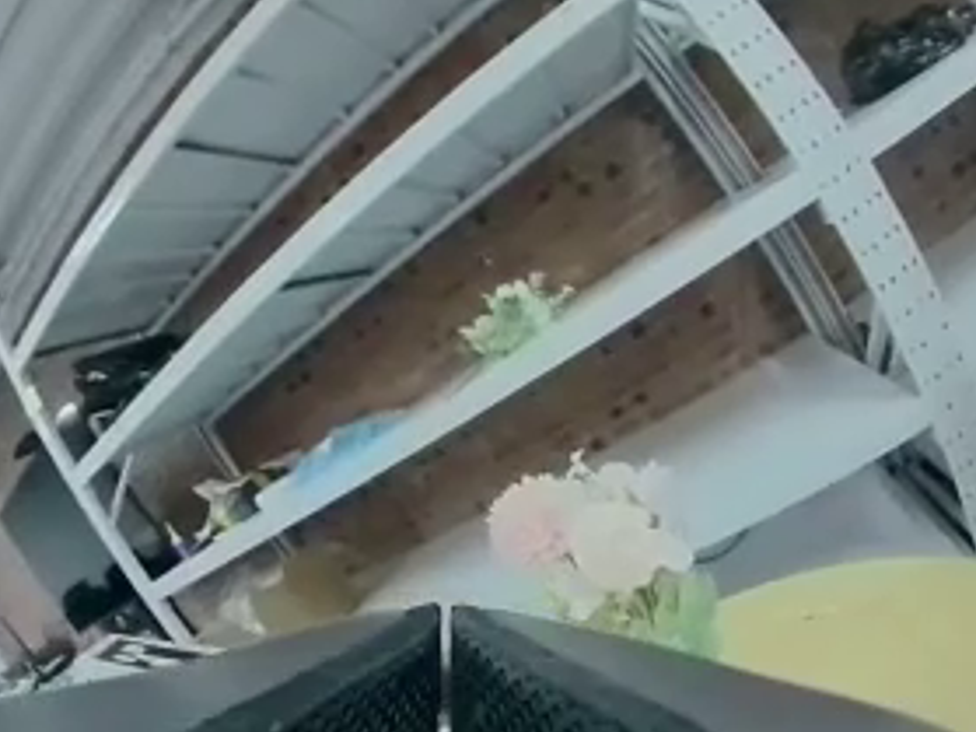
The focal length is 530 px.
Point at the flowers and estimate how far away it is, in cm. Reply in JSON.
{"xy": [596, 530], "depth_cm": 24.0}
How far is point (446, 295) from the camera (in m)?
1.576
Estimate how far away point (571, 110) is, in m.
1.242
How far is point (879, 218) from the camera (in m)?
0.662
